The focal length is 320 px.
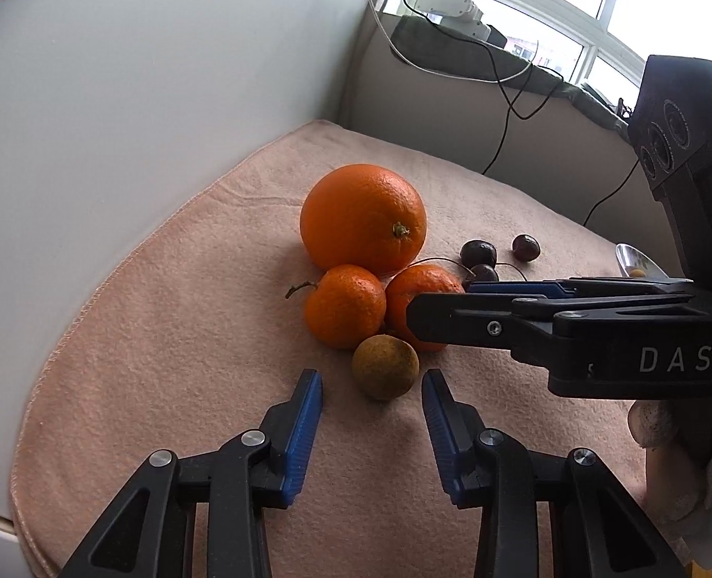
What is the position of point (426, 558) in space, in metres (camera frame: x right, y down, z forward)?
(0.024, 0.095, 0.080)

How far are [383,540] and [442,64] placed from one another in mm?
556

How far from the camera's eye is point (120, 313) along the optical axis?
0.117 meters

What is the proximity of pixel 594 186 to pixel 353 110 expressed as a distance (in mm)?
461

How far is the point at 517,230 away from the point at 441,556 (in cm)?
28.3

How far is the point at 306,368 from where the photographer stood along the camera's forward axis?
0.129 m

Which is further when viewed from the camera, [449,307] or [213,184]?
[213,184]

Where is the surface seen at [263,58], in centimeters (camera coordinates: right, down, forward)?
(-7.4, -17.8, 19.1)

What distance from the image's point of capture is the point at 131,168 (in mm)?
119

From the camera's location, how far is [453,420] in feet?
0.273

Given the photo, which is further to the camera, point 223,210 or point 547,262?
point 547,262

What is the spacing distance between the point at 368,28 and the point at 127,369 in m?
0.547

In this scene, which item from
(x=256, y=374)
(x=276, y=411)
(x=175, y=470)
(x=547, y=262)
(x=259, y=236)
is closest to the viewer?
(x=175, y=470)

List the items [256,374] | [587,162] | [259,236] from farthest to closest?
[587,162], [259,236], [256,374]

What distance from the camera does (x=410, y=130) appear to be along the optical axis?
0.484 meters

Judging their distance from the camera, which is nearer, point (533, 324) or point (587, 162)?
point (533, 324)

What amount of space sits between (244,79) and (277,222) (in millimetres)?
113

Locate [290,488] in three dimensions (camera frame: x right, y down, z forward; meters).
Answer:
(-0.017, 0.050, 0.068)

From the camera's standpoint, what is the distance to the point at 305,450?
0.285 ft

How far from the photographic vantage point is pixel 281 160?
0.867 feet

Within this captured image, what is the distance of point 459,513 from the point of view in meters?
0.094

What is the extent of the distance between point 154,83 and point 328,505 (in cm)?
19.4

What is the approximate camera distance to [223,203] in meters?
0.197
